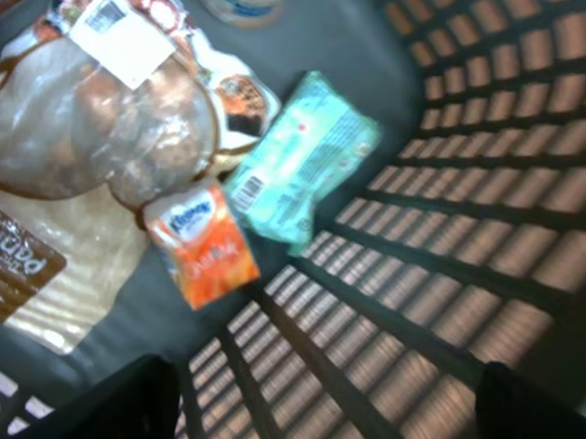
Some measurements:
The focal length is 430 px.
If this photo were flipped top to bottom, would the teal pouch appear to the left or right of the orange pack?
right
If the robot grabbed at the view's centre and missed the orange pack, which way should the next attempt move, right or left?
left
Measuring in pixels up from the bottom edge of the photo, is the teal pouch at a lesser height than the orange pack?
no
If a waterline drawn on the image rose steadily from its bottom edge, which of the teal pouch or the orange pack would it reach last?
the teal pouch
